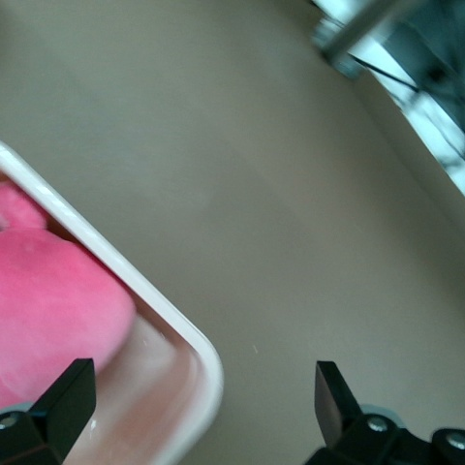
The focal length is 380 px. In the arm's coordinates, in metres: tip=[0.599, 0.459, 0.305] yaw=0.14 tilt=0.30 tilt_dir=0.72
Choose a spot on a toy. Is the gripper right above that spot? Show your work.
Toy: pixel (25, 304)
Where the gripper would land: (172, 312)
Error right in the picture ≈ -0.112 m
Error up in the picture ≈ 0.014 m
Picture right, in the arm's axes = (cos(yaw), sin(yaw)) = (cos(0.14), sin(0.14)) = (0.990, 0.140)
Picture up, in the arm's axes = (-sin(yaw), cos(yaw)) = (-0.140, 0.990)
Move = error right × picture right + error up × picture up = -0.112 × (0.990, 0.140) + 0.014 × (-0.140, 0.990) = (-0.113, -0.002) m
Target = tip + move = (0.599, 0.459) + (-0.113, -0.002) = (0.486, 0.457) m
Distance to move = √((-0.113)² + (-0.002)²) = 0.113 m
Lined up (within 0.02 m)? 0.113 ≥ 0.02, so no
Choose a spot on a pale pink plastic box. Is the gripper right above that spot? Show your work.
Pale pink plastic box: pixel (161, 387)
Where the gripper would land: (172, 312)
Error right in the picture ≈ -0.004 m
Error up in the picture ≈ -0.097 m
Picture right, in the arm's axes = (cos(yaw), sin(yaw)) = (cos(0.14), sin(0.14)) = (0.990, 0.140)
Picture up, in the arm's axes = (-sin(yaw), cos(yaw)) = (-0.140, 0.990)
Move = error right × picture right + error up × picture up = -0.004 × (0.990, 0.140) + (-0.097) × (-0.140, 0.990) = (0.010, -0.097) m
Target = tip + move = (0.599, 0.459) + (0.010, -0.097) = (0.609, 0.362) m
Distance to move = √(0.010² + (-0.097)²) = 0.098 m
Lined up (within 0.02 m)? 0.098 ≥ 0.02, so no
